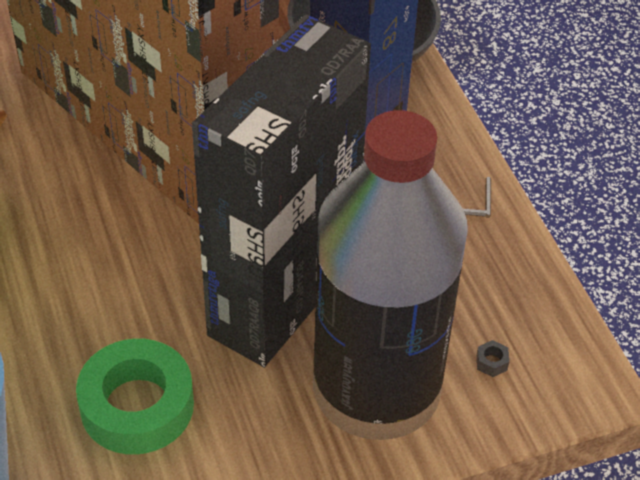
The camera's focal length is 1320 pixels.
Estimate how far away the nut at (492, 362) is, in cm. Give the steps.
True size ≈ 2.0 cm
Opposite edges: (491, 340), (494, 376)
Size in the image = √((494 - 491)² + (376 - 340)²) = 36 px
Distance = focal length · true size / size in the image = 1320 · 2.0 / 36 = 73.3 cm
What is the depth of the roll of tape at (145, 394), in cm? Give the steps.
True size ≈ 5.7 cm
Opposite edges: (78, 403), (192, 389)
Size in the image = √((192 - 78)² + (403 - 389)²) = 115 px
Distance = focal length · true size / size in the image = 1320 · 5.7 / 115 = 65.4 cm
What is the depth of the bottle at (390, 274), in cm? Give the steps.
True size ≈ 6.5 cm
Opposite edges: (317, 264), (458, 285)
Size in the image = √((458 - 317)² + (285 - 264)²) = 143 px
Distance = focal length · true size / size in the image = 1320 · 6.5 / 143 = 60.0 cm
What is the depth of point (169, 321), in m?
0.71
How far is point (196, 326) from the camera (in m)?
0.71
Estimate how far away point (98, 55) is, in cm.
73.8
